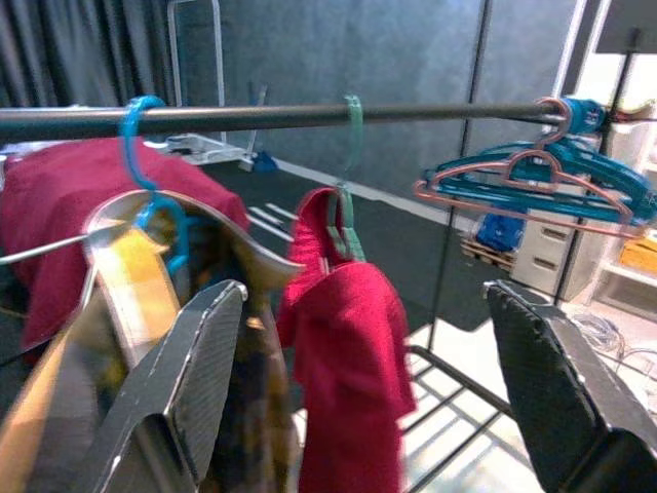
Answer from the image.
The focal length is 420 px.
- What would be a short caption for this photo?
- Robot gripper at a clothes rack
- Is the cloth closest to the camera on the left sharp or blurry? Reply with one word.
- Blurry
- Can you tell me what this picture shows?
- Two dark gripper fingers reach toward a metal rail holding a red cloth, a patterned cloth and several plastic hangers in a workshop-like room.
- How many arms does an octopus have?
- An octopus has eight arms.
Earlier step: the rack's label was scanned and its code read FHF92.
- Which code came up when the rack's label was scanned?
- The code was FHF92.
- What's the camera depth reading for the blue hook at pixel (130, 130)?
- 23.1 cm
